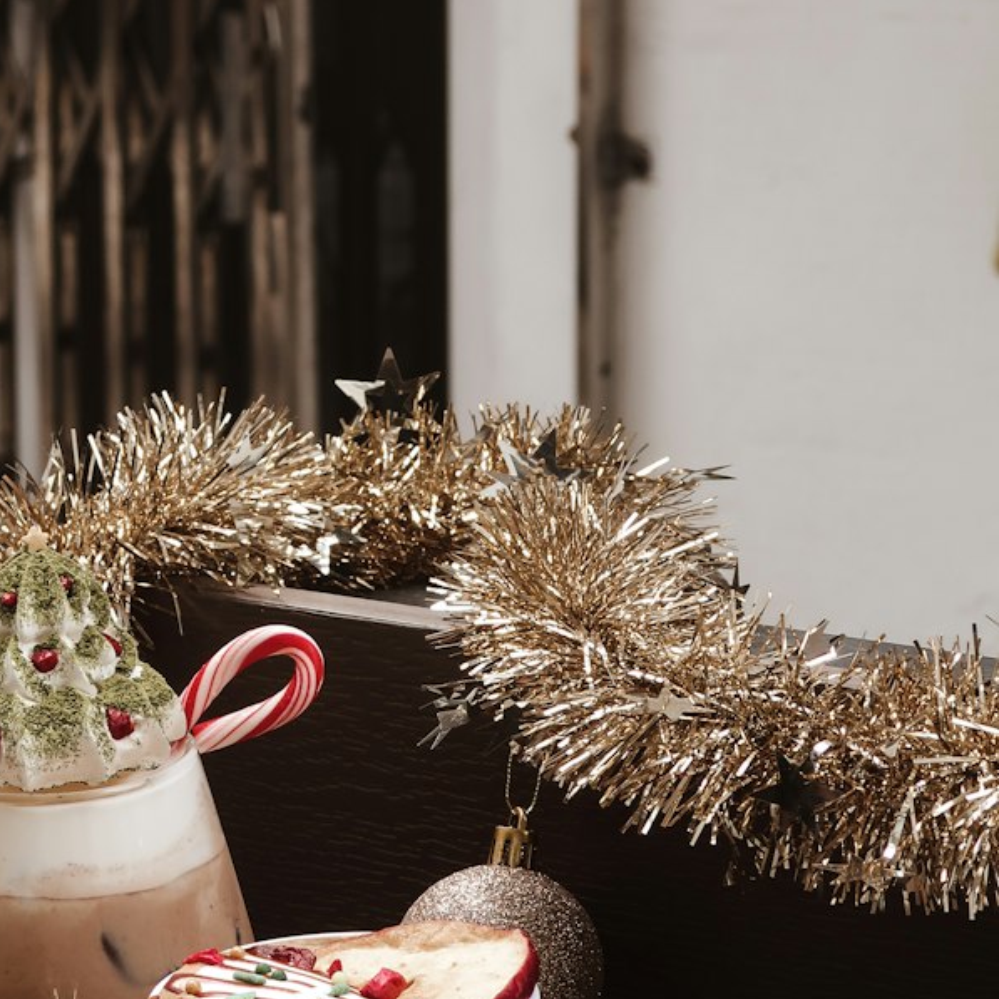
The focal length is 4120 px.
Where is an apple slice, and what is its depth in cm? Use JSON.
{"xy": [442, 974], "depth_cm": 107.1}
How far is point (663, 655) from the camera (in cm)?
112.0
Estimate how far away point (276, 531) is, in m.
1.309
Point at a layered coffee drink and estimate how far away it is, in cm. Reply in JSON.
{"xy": [52, 852], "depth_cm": 111.5}
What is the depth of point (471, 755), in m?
1.245
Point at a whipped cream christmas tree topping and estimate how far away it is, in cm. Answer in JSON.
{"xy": [44, 686], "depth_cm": 112.4}
